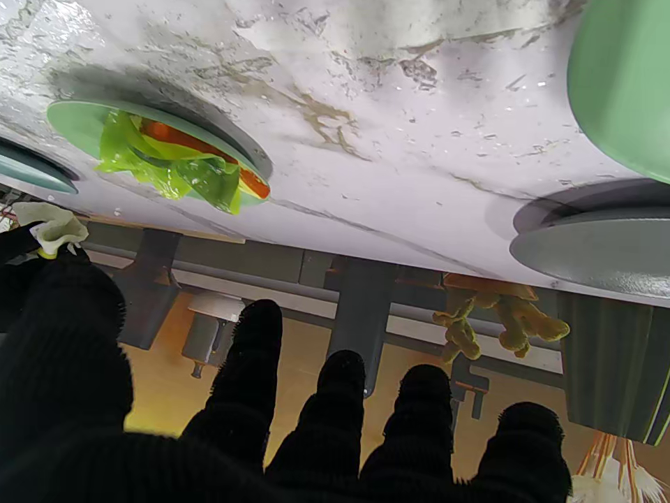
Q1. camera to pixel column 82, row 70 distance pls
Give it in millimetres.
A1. 244 millimetres.

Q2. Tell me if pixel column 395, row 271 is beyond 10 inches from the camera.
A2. Yes.

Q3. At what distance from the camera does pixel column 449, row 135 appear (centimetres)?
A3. 21.1 centimetres.

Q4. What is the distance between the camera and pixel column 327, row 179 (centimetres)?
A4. 32.1 centimetres.

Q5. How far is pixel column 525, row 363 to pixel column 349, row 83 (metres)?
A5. 0.438 metres.

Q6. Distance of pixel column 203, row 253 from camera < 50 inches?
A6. Yes.

